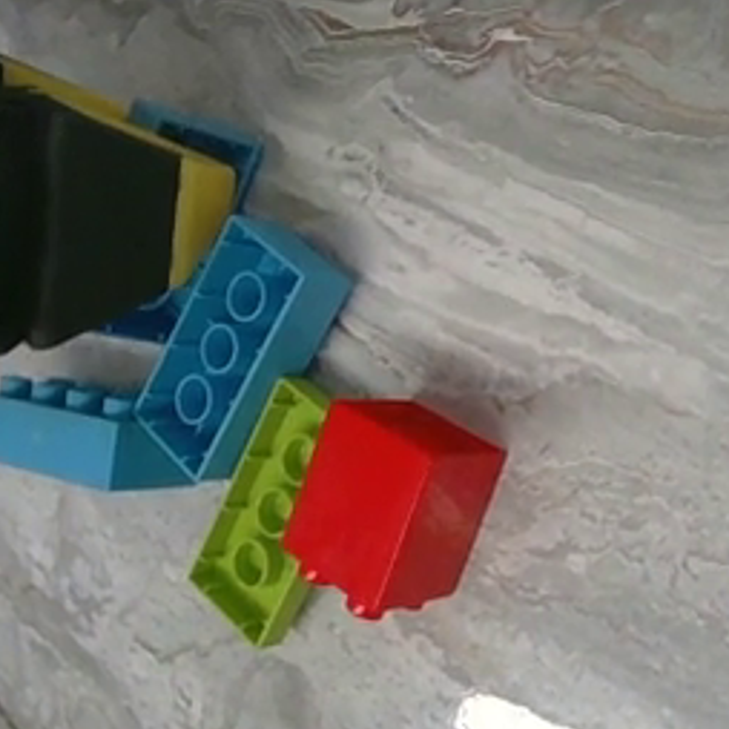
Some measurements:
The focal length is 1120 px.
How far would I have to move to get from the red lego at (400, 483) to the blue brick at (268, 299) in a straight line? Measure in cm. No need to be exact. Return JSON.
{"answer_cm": 7}
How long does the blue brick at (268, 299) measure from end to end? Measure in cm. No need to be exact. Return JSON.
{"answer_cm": 7}
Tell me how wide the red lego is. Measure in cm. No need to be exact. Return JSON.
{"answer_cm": 4}
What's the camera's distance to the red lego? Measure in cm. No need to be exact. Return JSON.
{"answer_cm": 25}
